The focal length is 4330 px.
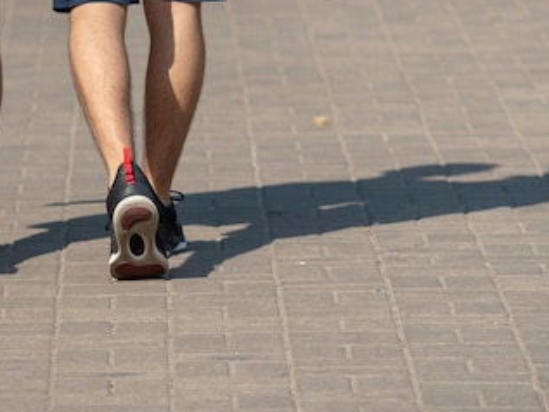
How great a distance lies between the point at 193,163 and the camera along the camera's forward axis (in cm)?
1451

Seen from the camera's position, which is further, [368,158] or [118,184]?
[368,158]

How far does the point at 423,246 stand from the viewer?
40.7 ft

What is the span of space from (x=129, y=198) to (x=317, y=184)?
2.91 metres

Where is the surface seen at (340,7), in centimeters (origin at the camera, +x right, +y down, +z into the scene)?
(31, -93, 2020)

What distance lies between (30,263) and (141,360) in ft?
5.98

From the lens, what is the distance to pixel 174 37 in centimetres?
1205

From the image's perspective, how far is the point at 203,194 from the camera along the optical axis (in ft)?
45.0

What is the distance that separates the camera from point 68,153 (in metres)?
14.8

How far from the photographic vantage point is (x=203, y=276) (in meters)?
11.8

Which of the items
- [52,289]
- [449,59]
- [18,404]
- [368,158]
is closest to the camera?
[18,404]

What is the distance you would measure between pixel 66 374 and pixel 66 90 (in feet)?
22.2

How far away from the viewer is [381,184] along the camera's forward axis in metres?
13.9

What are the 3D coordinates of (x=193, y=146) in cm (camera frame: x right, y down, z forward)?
(-28, -21, 1500)

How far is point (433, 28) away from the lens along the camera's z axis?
19114mm

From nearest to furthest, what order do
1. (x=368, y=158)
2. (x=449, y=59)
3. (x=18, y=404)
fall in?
1. (x=18, y=404)
2. (x=368, y=158)
3. (x=449, y=59)

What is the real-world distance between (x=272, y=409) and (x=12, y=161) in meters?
5.08

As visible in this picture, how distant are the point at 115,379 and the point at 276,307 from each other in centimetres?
123

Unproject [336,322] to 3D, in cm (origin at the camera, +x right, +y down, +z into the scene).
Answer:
(16, 30, 1094)

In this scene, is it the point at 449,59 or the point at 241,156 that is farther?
the point at 449,59

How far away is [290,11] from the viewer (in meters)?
20.1

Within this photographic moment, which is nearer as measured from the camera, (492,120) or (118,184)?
(118,184)

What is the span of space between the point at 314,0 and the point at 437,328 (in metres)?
9.82
